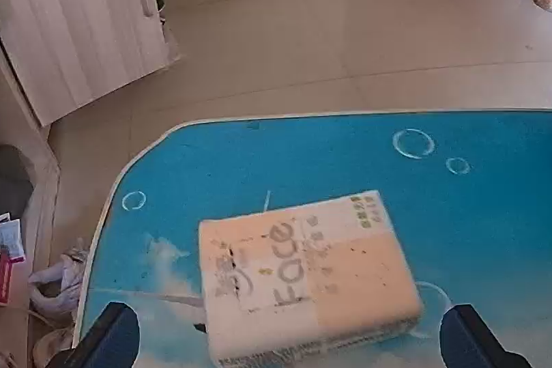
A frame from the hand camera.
Measured across, the box near <310, 279> comes to 6.0 centimetres.
